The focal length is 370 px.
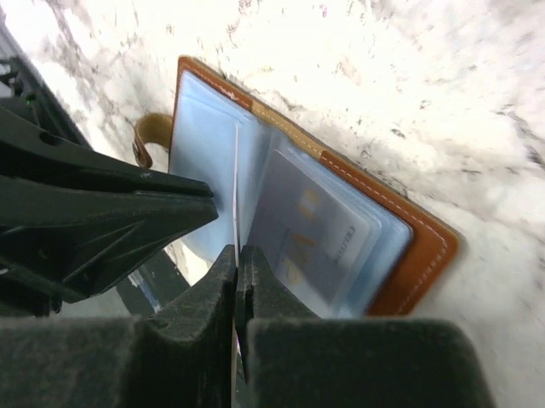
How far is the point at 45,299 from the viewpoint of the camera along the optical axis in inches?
6.66

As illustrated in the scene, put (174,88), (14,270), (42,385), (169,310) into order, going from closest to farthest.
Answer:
(42,385), (169,310), (14,270), (174,88)

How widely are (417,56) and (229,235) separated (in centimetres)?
12.2

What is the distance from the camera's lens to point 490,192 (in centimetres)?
10.9

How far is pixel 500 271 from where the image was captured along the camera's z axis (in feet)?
0.37

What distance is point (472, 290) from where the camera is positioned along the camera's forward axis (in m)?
0.12

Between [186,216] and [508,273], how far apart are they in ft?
0.44

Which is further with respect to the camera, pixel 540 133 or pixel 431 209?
pixel 431 209

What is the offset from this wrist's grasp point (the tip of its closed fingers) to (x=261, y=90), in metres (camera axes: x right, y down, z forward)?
(0.007, -0.069, 0.014)

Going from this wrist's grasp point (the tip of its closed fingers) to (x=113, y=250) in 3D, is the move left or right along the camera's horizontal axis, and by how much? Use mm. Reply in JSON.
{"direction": "left", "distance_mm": 67}

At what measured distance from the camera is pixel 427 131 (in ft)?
0.38

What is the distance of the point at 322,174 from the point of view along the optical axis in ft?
0.45

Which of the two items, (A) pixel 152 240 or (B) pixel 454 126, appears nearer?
(B) pixel 454 126

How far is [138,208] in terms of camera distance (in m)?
0.16

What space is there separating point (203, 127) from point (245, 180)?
0.04m

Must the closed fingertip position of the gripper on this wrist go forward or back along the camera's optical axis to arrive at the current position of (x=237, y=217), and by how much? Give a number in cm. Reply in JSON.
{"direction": "forward", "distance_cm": 3.1}

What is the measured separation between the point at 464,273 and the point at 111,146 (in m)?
0.27

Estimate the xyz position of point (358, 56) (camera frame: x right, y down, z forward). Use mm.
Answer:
(29, -50, 127)

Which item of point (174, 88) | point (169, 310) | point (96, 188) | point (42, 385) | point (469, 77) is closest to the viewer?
point (42, 385)

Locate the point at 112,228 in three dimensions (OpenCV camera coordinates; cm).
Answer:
(-7.3, 1.1, 16.6)

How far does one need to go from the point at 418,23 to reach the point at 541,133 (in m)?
0.05

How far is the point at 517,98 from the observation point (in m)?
0.10

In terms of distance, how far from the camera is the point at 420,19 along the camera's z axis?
11.0 centimetres

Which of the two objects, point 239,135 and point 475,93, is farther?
point 239,135

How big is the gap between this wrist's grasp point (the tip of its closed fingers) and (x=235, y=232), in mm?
36

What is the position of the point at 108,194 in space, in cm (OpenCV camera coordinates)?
(-7.1, -0.4, 15.7)

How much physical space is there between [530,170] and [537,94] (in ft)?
0.06
